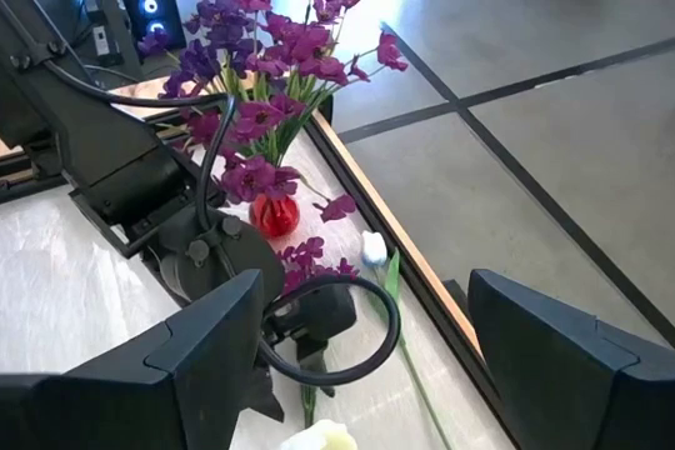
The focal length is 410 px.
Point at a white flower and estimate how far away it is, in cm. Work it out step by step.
Location: (374, 249)
Opposite edges: (375, 233), (375, 266)
Apparent size = 266 - 233 = 33 px
True size ≈ 4.4 cm
Depth = focal length × true size / apparent size = 410 × 4.4 / 33 = 54.7 cm
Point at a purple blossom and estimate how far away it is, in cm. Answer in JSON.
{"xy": [388, 54], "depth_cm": 40.1}
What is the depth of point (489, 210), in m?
1.721
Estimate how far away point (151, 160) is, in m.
0.286
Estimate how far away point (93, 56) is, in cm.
172.3
